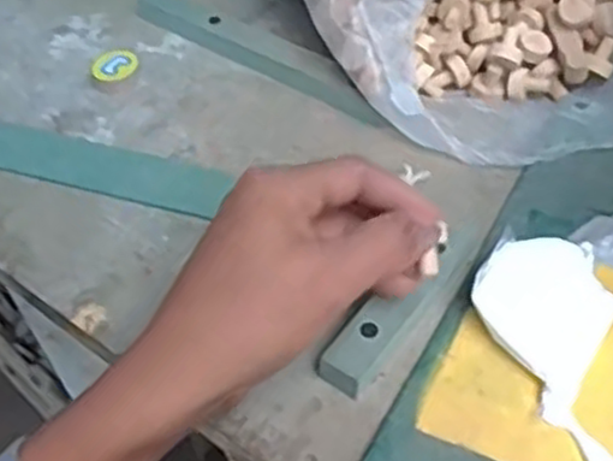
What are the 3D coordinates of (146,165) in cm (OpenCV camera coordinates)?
(-9.2, -3.7, 47.1)

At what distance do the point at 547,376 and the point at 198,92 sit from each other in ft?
0.866

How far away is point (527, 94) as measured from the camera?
0.505 meters

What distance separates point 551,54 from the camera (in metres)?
0.501

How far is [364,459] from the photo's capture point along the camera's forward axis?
1.169 ft

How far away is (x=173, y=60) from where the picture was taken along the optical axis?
53.3cm

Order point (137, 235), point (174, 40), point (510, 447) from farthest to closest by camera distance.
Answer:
point (174, 40), point (137, 235), point (510, 447)

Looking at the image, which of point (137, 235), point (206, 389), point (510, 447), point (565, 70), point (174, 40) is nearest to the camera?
point (206, 389)

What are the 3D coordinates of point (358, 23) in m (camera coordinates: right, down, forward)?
(0.029, -0.118, 0.476)

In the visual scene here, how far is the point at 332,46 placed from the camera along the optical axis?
481 mm

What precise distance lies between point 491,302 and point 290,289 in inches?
4.48

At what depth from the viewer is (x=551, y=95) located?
0.503 m

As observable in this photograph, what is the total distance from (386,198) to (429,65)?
0.576ft

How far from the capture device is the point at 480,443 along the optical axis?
36.2cm

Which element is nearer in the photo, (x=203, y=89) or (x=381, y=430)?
(x=381, y=430)

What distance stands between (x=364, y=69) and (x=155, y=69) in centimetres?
13.9

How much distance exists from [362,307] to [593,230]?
0.411 feet

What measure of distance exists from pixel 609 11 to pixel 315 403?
0.294m

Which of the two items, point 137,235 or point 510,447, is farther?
point 137,235

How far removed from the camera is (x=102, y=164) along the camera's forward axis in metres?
0.473

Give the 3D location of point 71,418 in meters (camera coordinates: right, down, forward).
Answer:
(-0.090, 0.072, 0.319)

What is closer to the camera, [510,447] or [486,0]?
[510,447]

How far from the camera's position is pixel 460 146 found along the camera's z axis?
1.558 feet
